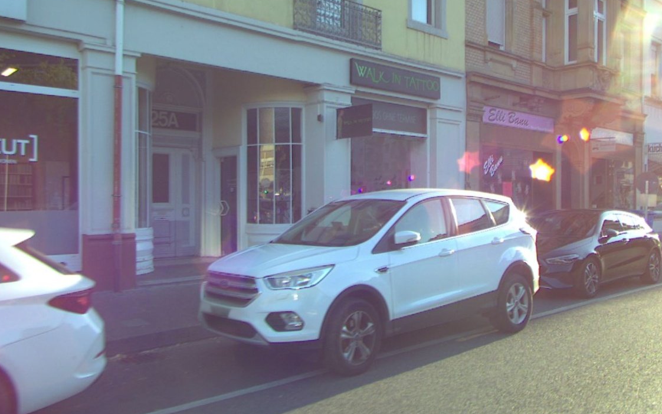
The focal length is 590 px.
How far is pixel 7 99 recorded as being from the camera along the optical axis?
40.3 feet

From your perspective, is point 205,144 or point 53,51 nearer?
point 53,51

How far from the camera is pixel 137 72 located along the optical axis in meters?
9.63

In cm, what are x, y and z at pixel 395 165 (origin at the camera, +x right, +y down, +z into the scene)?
(174, -111, 1616)

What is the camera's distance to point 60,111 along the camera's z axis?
8564mm

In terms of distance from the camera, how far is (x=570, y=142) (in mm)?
19312

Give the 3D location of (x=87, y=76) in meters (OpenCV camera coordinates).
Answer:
(-3.62, -1.86, 8.48)

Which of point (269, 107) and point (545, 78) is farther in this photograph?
point (545, 78)

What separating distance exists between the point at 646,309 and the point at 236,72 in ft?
27.9

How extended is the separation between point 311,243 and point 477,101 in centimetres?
1052

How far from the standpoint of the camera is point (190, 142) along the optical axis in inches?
513

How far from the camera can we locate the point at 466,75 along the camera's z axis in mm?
14942

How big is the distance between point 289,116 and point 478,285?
8910mm

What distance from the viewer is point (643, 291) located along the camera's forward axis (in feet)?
32.8

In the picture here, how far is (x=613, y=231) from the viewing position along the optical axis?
10.3 metres

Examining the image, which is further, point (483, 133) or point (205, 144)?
point (483, 133)

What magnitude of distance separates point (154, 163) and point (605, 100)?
46.4 feet

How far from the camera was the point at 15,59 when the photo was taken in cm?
960

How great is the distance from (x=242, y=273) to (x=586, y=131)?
670 inches

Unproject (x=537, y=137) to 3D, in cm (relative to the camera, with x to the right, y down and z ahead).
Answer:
(595, -194, 1725)

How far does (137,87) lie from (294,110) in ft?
12.8

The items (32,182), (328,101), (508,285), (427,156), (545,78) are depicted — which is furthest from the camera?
(545,78)

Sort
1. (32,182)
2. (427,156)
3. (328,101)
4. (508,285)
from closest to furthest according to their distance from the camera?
(508,285) < (328,101) < (32,182) < (427,156)
